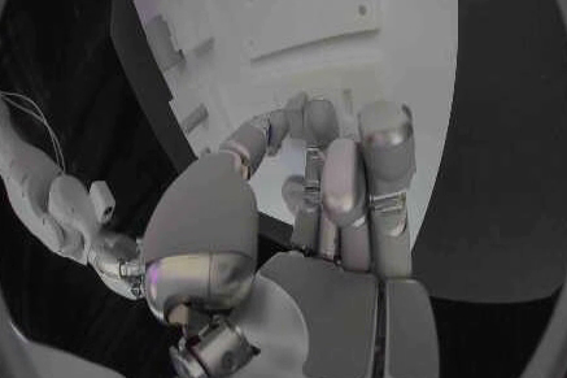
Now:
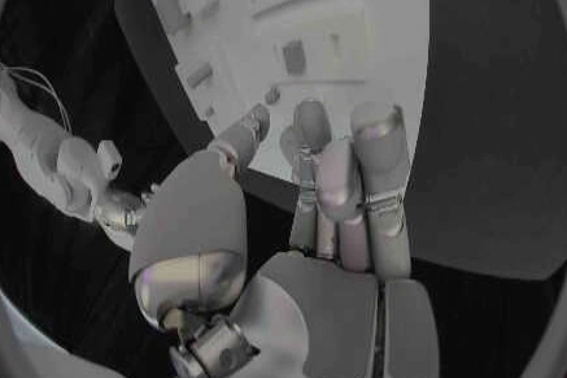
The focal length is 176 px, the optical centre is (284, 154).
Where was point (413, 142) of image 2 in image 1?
[426, 196]
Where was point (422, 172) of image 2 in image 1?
[433, 221]
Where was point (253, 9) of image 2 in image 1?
[251, 54]
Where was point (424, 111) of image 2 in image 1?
[440, 165]
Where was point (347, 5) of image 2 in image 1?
[361, 54]
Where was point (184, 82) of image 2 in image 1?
[180, 121]
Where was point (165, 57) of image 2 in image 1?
[161, 90]
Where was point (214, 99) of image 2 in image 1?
[211, 141]
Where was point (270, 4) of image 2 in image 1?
[271, 49]
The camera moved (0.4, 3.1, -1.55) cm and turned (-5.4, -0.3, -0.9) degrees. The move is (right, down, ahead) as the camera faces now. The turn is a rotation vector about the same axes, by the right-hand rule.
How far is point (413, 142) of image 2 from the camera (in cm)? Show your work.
Match in image 1: (426, 196)
Lens distortion: too large to triangulate
Depth: about 14.8 cm
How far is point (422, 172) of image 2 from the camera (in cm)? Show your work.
Match in image 1: (433, 221)
Lens distortion: too large to triangulate
Depth: about 16.6 cm
